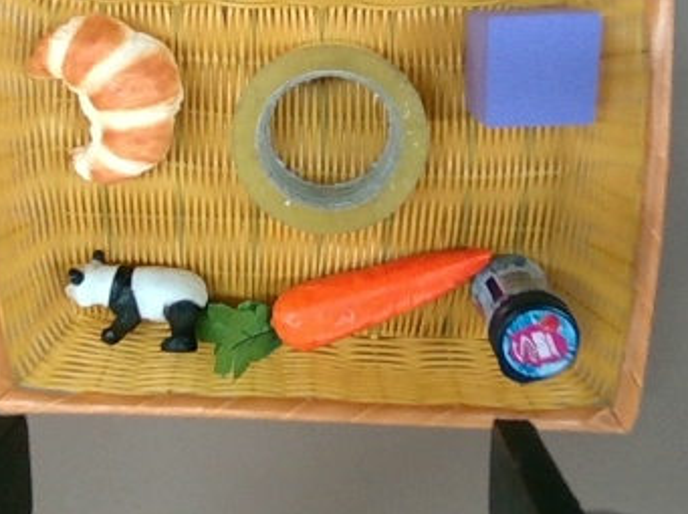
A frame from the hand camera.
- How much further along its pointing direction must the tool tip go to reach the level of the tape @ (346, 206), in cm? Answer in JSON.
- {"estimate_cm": 29.6}
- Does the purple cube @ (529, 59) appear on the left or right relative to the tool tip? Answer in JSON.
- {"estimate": "right"}
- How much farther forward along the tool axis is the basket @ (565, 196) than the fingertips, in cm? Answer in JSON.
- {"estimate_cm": 33.5}
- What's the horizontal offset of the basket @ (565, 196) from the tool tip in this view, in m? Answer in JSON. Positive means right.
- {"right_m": 0.173}
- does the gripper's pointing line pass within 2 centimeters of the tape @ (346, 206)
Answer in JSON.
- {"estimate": false}
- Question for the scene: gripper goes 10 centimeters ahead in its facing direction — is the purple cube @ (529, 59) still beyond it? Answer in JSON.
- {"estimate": true}
